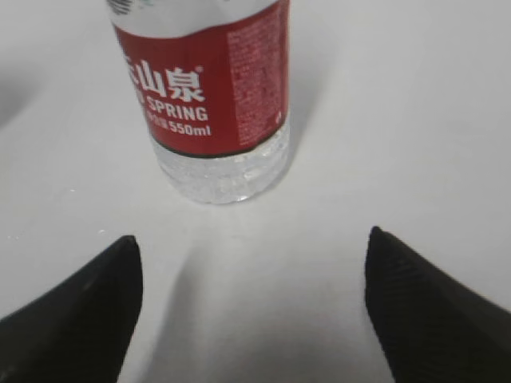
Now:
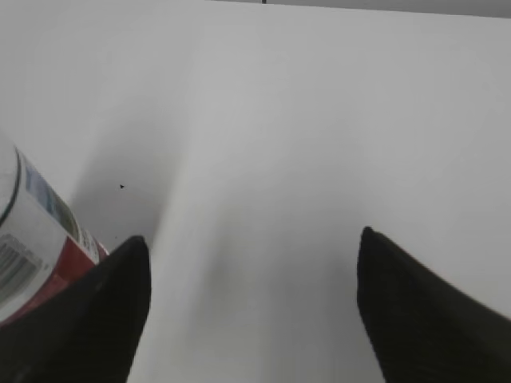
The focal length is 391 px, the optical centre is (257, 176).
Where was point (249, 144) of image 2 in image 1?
[412, 47]
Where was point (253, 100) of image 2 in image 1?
[412, 15]
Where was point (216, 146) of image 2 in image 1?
[374, 47]
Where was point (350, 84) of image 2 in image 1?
out of view
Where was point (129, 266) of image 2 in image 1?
on the gripper
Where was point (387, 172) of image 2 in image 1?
out of view
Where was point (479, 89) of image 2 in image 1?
out of view
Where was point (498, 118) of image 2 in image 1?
out of view
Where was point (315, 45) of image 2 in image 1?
out of view
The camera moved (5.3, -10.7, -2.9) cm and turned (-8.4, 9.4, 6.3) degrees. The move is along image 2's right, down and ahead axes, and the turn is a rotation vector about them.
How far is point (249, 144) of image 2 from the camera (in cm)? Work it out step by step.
In image 1: (412, 47)
Lens distortion: small
Corrected for the turn = (412, 47) rotated by (8.4, -9.4, -6.3) degrees = (331, -26)
Parallax in y = -26 - 144 = -170 px
Pixels from centre = -26 - 176 = -202 px
Depth = (focal length · move down - pixels from centre · move ahead) / parallax = (391 · (-10.7) - (-202) · (-2.9)) / (-170) = (-4183.7 - 585.8) / (-170) = -4769.5 / (-170) = 28.1 cm
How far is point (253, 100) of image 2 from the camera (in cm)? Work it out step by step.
In image 1: (412, 15)
Lens distortion: small
Corrected for the turn = (412, 15) rotated by (8.4, -9.4, -6.3) degrees = (329, -61)
Parallax in y = -61 - 100 = -161 px
Pixels from centre = -61 - 176 = -237 px
Depth = (focal length · move down - pixels from centre · move ahead) / parallax = (391 · (-10.7) - (-237) · (-2.9)) / (-161) = (-4183.7 - 687.3) / (-161) = -4871 / (-161) = 30.3 cm
